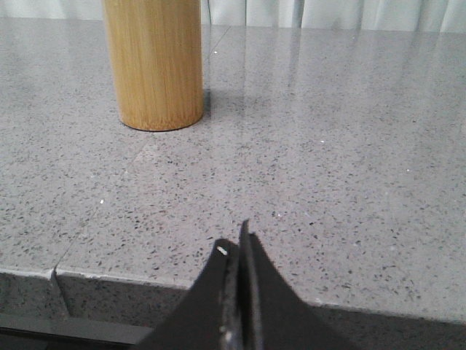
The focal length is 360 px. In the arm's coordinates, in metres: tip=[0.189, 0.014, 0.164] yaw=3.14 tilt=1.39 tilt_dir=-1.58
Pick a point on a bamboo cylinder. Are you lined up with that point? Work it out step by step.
Bamboo cylinder: at (153, 34)
Where the gripper would land if lowered vertically: below the picture
Gap right in the picture ≈ -0.061 m
Gap up in the picture ≈ 0.209 m
Picture right, in the arm's axes = (cos(yaw), sin(yaw)) = (cos(3.14), sin(3.14)) = (-1.000, 0.002)
Picture up, in the arm's axes = (-sin(yaw), cos(yaw)) = (-0.002, -1.000)
Move = gap right · picture right + gap up · picture up = -0.061 · (-1.000, 0.002) + 0.209 · (-0.002, -1.000) = (0.061, -0.209) m
Goal = tip + move = (0.189, 0.014) + (0.061, -0.209) = (0.250, -0.195) m
Distance to move = √(0.061² + (-0.209)²) = 0.218 m
Lined up (within 0.02 m)? 0.218 ≥ 0.02, so no
